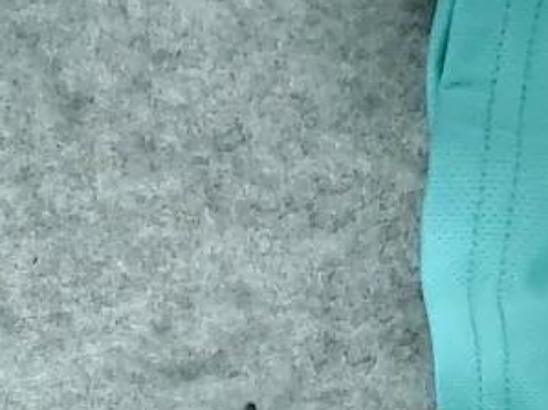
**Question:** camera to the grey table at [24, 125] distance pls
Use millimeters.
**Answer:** 164

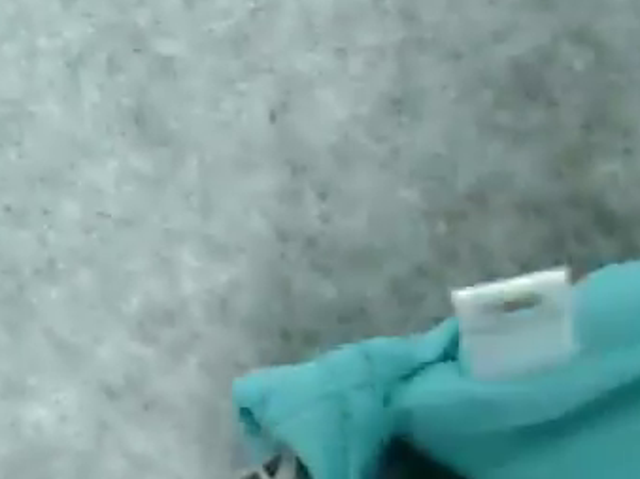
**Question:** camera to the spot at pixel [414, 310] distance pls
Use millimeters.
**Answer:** 130

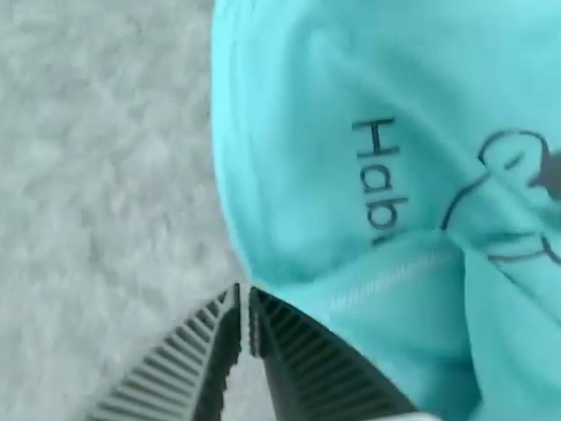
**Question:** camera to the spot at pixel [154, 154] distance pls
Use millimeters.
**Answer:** 205

